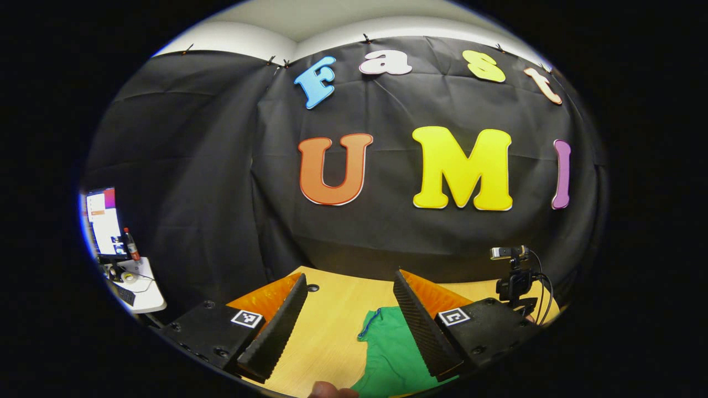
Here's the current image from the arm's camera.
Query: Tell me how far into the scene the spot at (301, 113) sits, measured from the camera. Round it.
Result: Around 67cm
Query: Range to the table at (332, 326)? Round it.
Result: Around 38cm
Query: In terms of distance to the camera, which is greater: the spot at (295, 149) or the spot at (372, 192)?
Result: The spot at (295, 149)
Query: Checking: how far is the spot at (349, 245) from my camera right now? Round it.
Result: Around 61cm
